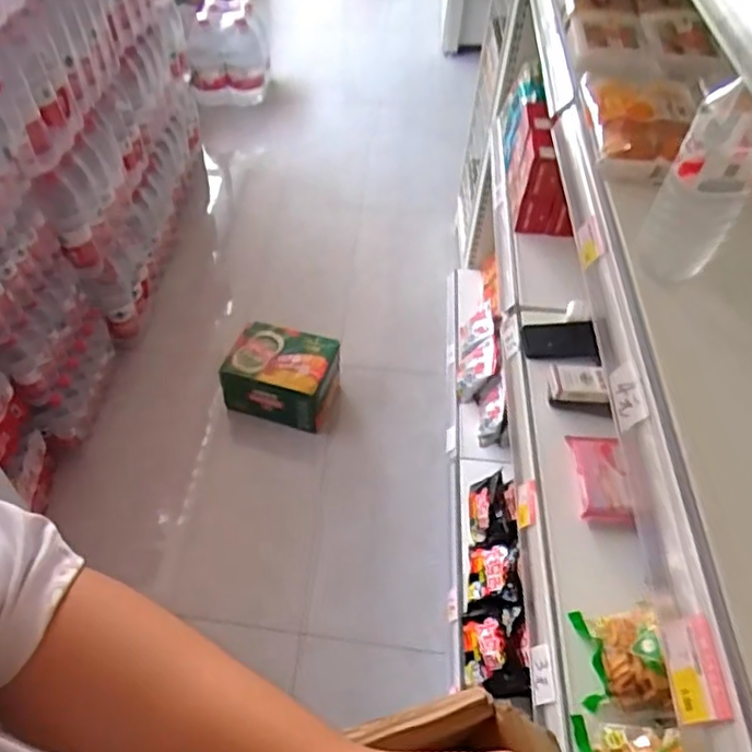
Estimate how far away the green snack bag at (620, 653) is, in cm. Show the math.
Edge pixels: (638, 607), (638, 711)
Actual size: about 12.4 cm
Size in pixels = 711 - 607 = 104 px
Focal length: about 670 px
Depth = focal length * actual size / size in pixels = 670 * 12.4 / 104 = 79.9 cm
